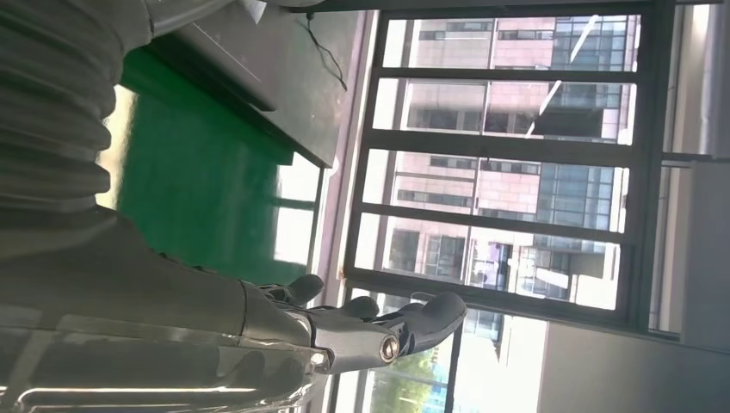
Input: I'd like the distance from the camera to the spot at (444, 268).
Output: About 8.9 ft.
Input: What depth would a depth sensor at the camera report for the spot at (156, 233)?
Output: The camera is 1.5 ft from the spot at (156, 233).
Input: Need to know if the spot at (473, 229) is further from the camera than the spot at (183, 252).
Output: yes
